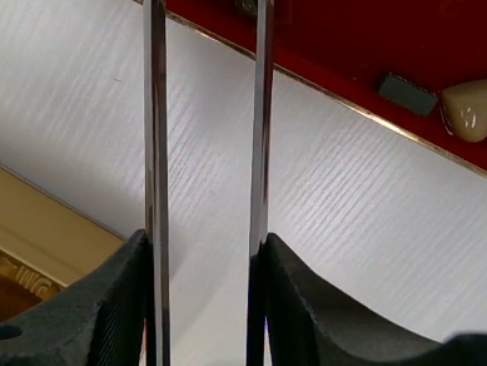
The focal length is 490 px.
Q1. Is the dark bar farther from the left or right edge of the photo?
A1. left

Q2. Relative to the dark bar, does the gripper go away from or toward it when sliding slightly left in the camera's view?
A2. away from

